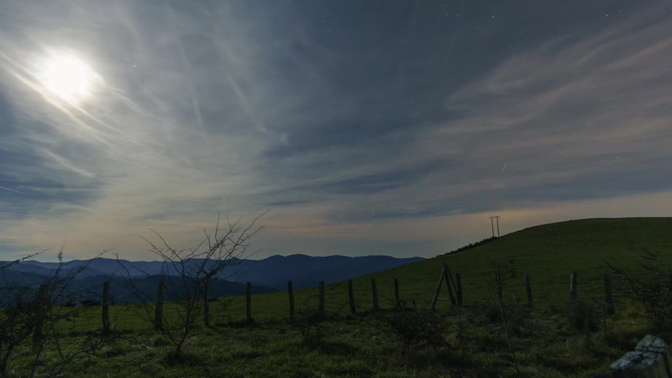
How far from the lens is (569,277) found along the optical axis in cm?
3108

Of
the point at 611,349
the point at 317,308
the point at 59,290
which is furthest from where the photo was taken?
the point at 317,308

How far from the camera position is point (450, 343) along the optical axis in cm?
1100

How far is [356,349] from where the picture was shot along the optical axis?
10935 millimetres

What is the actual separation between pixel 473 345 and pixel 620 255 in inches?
1753

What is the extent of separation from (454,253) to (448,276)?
46857 millimetres

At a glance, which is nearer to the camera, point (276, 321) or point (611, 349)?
point (611, 349)

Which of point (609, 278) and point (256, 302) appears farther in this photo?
point (256, 302)

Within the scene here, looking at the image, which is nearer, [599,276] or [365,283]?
[599,276]

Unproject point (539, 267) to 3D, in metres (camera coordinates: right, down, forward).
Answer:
(24.15, 9.41, 39.01)

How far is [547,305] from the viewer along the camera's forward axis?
20.3 m

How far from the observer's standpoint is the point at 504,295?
24.4 meters

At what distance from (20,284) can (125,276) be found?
3.20 metres

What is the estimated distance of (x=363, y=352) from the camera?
10.6 metres

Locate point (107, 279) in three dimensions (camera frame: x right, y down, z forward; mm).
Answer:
(-9397, 3755, 13623)

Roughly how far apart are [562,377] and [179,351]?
10.3 m

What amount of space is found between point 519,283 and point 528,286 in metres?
11.6

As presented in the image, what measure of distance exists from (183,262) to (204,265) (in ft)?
2.68

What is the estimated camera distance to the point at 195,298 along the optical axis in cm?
1087

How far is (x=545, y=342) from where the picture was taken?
35.5ft

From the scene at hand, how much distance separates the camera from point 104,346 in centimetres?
1224

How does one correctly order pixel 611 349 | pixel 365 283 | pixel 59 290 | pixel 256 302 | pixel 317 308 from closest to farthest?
pixel 59 290, pixel 611 349, pixel 317 308, pixel 256 302, pixel 365 283

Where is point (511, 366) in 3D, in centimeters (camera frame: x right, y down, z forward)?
(463, 469, 865)
